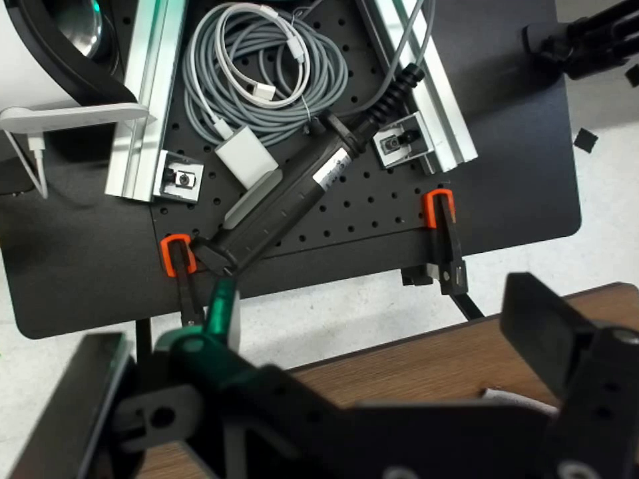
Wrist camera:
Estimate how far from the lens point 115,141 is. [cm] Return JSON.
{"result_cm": 45.3}
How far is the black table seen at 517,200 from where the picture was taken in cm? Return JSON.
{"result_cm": 56.7}
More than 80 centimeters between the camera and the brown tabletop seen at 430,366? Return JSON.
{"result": false}
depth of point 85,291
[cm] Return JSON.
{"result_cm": 47.6}
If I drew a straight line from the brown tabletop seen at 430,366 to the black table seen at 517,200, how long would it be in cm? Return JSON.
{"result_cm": 21.2}
